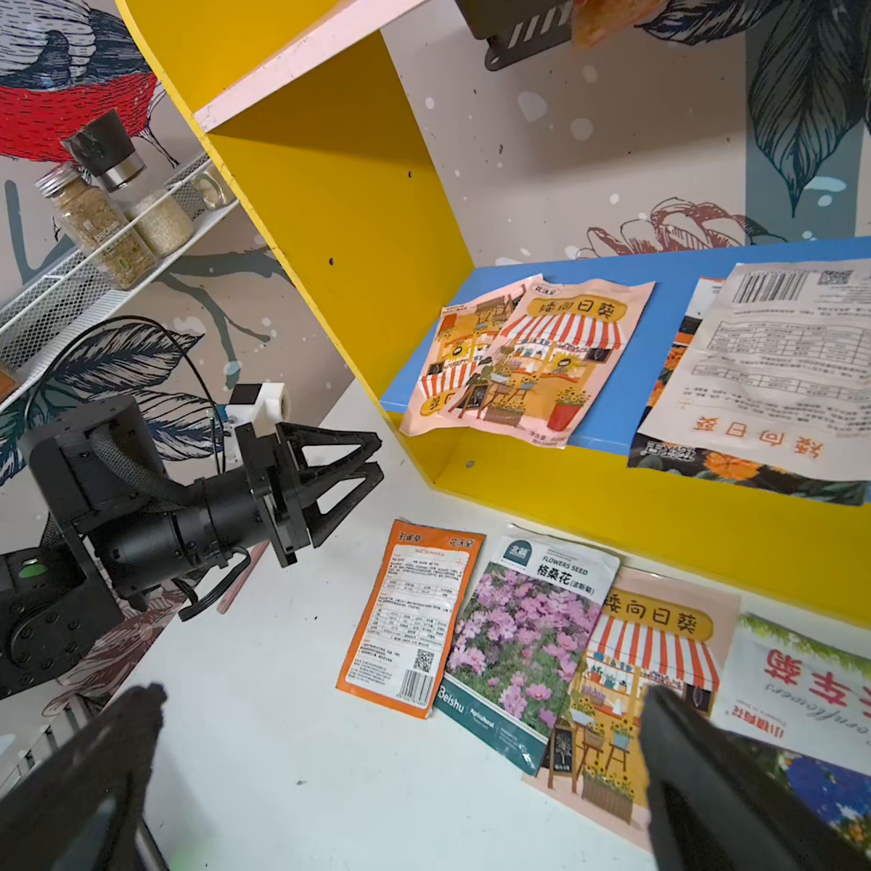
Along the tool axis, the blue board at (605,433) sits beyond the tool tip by 9 in.
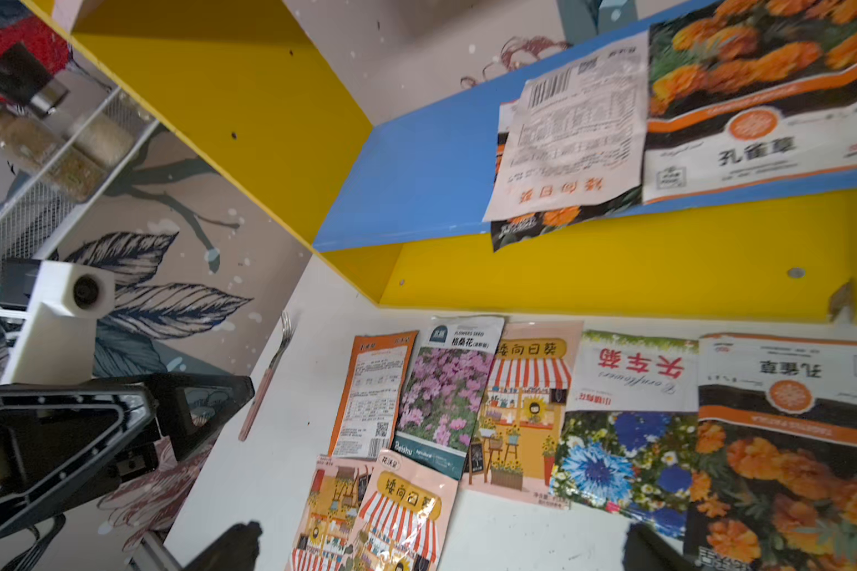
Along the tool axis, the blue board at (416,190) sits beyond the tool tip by 14 in.
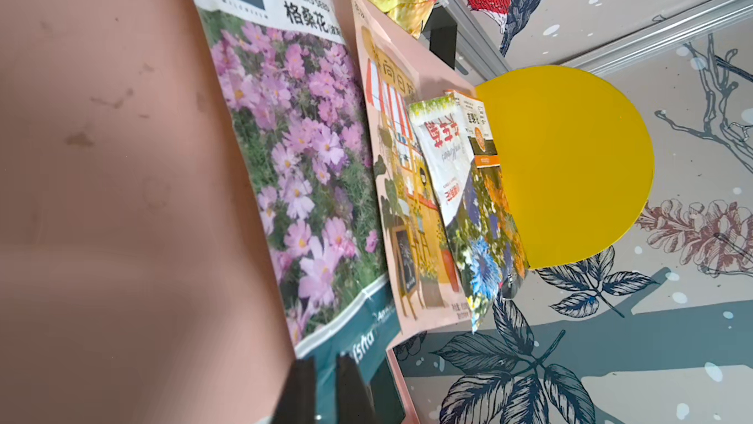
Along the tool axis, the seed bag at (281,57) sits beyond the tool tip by 3 in.
